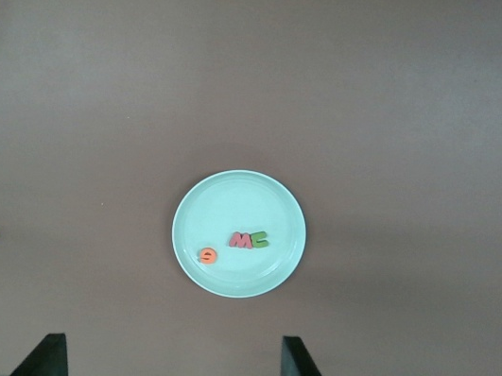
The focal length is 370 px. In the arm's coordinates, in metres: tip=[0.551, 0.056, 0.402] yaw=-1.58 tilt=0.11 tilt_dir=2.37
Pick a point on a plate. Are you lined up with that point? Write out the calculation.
Plate: pixel (247, 204)
Spot straight below the gripper: (211, 199)
Gap right in the picture ≈ 0.053 m
Gap up in the picture ≈ -0.009 m
Picture right, in the arm's axes = (cos(yaw), sin(yaw)) = (cos(-1.58), sin(-1.58)) = (-0.009, -1.000)
Picture up, in the arm's axes = (-sin(yaw), cos(yaw)) = (1.000, -0.009)
Move = gap right × picture right + gap up × picture up = 0.053 × (-0.009, -1.000) + (-0.009) × (1.000, -0.009) = (-0.009, -0.053) m
Goal = tip + move = (0.551, 0.056) + (-0.009, -0.053) = (0.542, 0.003) m
Length of the move = √((-0.009)² + (-0.053)²) = 0.054 m
Lined up (within 0.02 m)? 0.054 ≥ 0.02, so no
